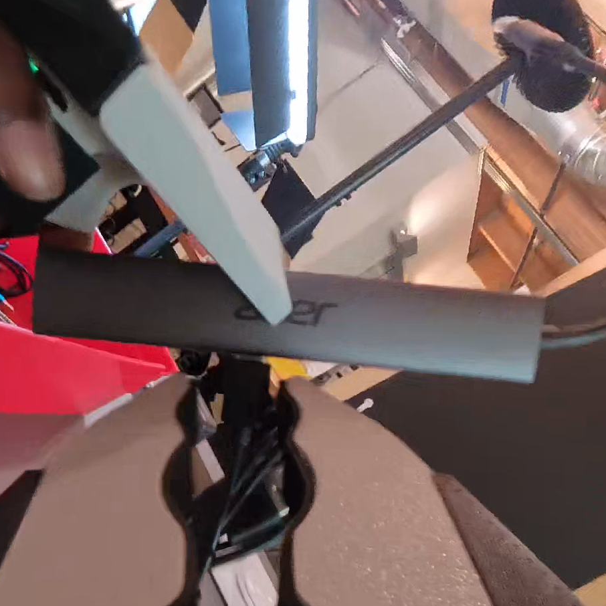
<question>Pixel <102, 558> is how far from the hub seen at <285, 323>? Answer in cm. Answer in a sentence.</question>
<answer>A straight line from the hub seen at <285, 323> to pixel <102, 558> would be 7.2 centimetres long.</answer>
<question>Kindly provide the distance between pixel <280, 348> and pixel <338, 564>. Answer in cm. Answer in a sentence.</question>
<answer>Pixel <338, 564> lies at a distance from pixel <280, 348> of about 6.3 centimetres.</answer>
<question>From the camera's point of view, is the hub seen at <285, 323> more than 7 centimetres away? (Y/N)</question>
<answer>Y</answer>
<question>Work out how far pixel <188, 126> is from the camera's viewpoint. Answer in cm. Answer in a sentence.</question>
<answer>The camera is separated from pixel <188, 126> by 11.4 centimetres.</answer>
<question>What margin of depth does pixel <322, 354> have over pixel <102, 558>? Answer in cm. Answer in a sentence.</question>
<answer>Along the depth axis, pixel <322, 354> lies beyond pixel <102, 558> by 6.3 centimetres.</answer>
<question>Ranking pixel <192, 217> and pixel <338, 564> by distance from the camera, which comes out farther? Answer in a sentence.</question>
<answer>Given pixel <192, 217> and pixel <338, 564>, the farther one from the lens is pixel <192, 217>.</answer>
